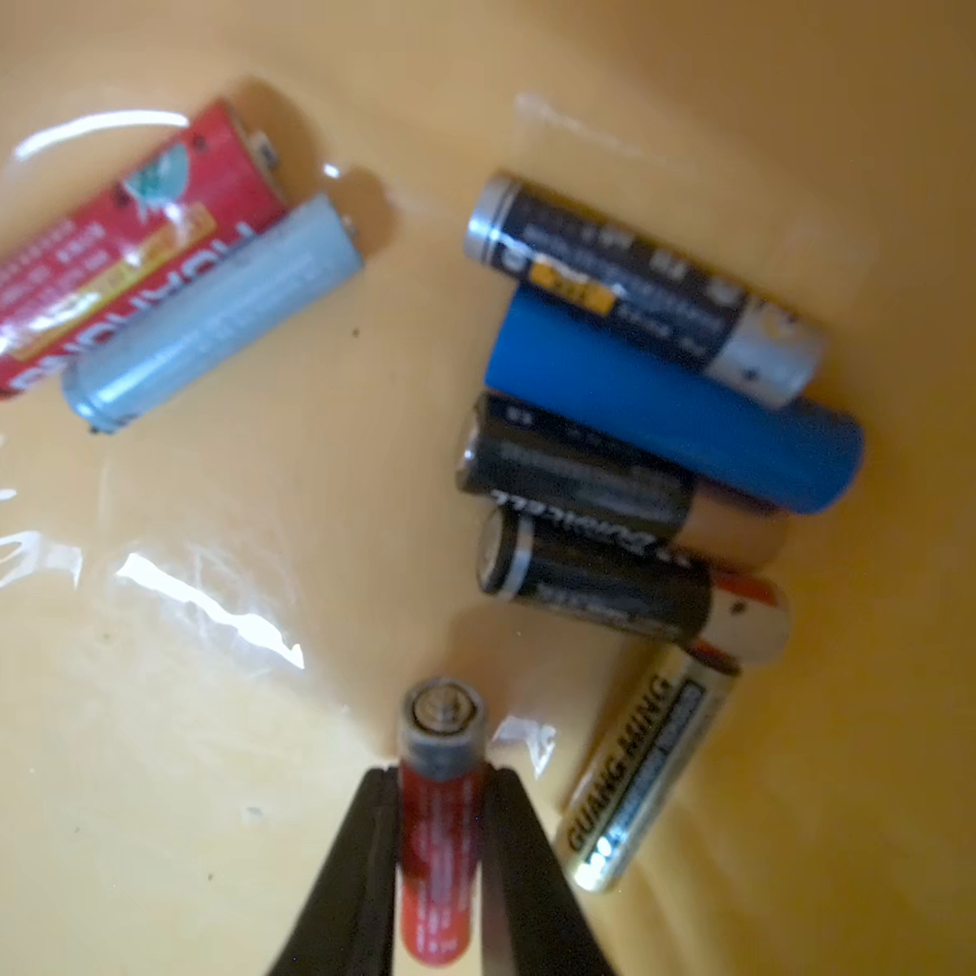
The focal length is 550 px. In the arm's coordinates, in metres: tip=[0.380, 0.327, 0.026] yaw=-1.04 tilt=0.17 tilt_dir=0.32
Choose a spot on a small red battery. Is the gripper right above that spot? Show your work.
Small red battery: pixel (437, 852)
Spot straight below the gripper: (433, 797)
Offset right in the image ≈ 0.001 m
Offset up in the image ≈ -0.003 m
Image right, in the arm's axes = (cos(yaw), sin(yaw)) = (cos(-1.04), sin(-1.04)) = (0.506, -0.862)
Image up, in the arm's axes = (-sin(yaw), cos(yaw)) = (0.862, 0.506)
Move = offset right × image right + offset up × image up = 0.001 × (0.506, -0.862) + (-0.003) × (0.862, 0.506) = (-0.002, -0.002) m
Target = tip + move = (0.380, 0.327) + (-0.002, -0.002) = (0.378, 0.325) m
Distance to move = √((-0.002)² + (-0.002)²) = 0.003 m
Lined up (within 0.02 m)? 0.003 < 0.02, so yes
